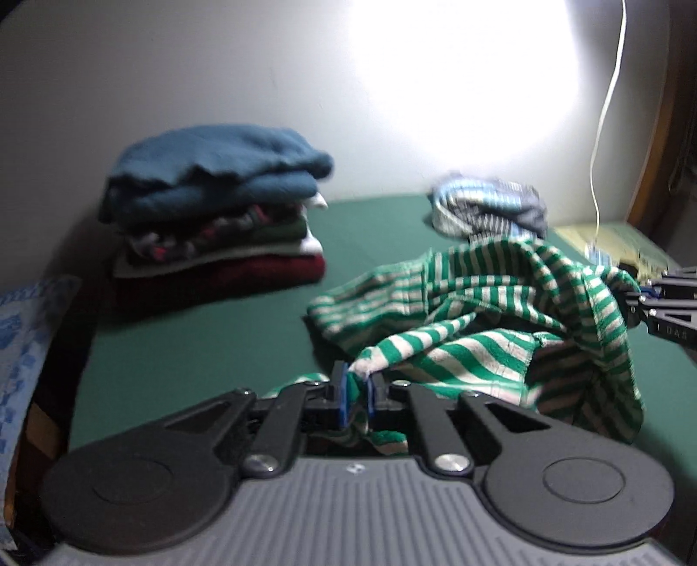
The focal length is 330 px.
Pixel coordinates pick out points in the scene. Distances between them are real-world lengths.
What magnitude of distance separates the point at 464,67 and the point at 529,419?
25.79 inches

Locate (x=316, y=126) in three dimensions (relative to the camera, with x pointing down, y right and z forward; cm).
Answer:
(-27.5, -7.1, 49.6)

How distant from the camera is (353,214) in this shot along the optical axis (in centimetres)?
54.4

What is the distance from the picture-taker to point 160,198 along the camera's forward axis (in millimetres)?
260

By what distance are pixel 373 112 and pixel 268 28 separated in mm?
240

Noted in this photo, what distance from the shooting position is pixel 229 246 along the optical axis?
12.73 inches

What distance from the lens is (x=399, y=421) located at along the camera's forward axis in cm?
9.5

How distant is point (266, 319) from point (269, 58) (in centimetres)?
39.8

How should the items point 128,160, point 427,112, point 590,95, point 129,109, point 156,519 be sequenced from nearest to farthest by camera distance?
point 156,519, point 128,160, point 129,109, point 427,112, point 590,95

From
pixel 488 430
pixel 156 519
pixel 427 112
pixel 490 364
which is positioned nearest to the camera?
pixel 156 519

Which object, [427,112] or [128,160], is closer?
[128,160]

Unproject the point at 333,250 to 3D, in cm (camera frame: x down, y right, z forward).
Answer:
(-5.4, -3.5, 45.3)

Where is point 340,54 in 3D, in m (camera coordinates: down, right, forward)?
(-0.387, -0.029, 0.429)

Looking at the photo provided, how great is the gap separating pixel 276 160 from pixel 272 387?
21.9 cm

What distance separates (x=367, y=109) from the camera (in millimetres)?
507

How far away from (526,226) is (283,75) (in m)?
0.476

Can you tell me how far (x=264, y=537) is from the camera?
3.9 centimetres

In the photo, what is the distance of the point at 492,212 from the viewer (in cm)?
50.0

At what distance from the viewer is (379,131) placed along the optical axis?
539 millimetres

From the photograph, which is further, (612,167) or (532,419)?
(612,167)

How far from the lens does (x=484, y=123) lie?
0.593 m

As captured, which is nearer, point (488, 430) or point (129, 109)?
point (488, 430)

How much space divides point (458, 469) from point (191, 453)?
56 millimetres
